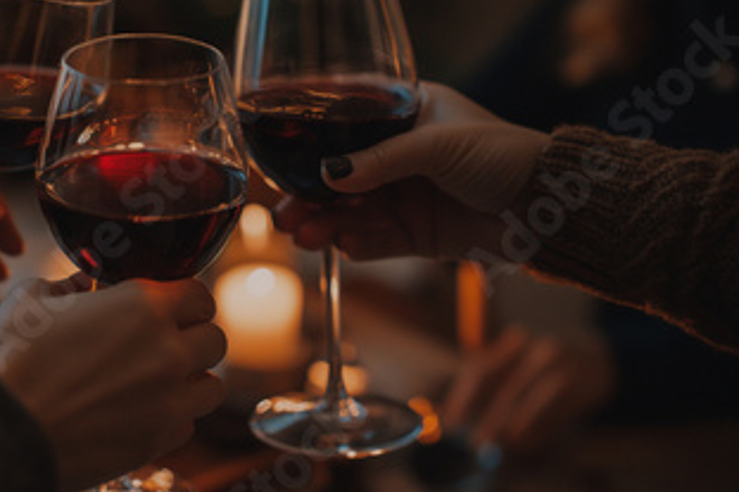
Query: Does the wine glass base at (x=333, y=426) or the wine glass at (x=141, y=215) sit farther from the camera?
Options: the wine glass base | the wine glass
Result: the wine glass base
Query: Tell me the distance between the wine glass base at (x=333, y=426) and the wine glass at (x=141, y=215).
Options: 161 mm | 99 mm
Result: 161 mm
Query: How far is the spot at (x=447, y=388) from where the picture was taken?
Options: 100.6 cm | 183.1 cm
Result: 100.6 cm
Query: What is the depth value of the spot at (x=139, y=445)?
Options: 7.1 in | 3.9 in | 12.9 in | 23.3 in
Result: 23.3 in
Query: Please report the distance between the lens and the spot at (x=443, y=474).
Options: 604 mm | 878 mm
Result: 878 mm
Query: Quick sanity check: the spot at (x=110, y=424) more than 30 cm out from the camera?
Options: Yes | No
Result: Yes
